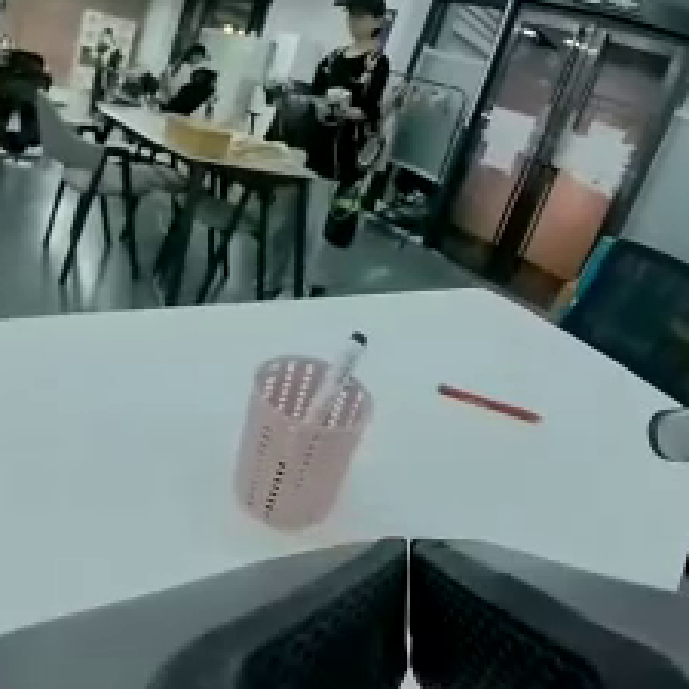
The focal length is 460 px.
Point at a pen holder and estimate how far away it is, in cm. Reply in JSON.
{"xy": [295, 460], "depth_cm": 30.6}
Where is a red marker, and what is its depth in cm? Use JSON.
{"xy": [445, 390], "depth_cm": 60.0}
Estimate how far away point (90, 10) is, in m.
4.193
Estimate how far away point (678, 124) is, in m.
3.279
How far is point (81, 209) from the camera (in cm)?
176.7
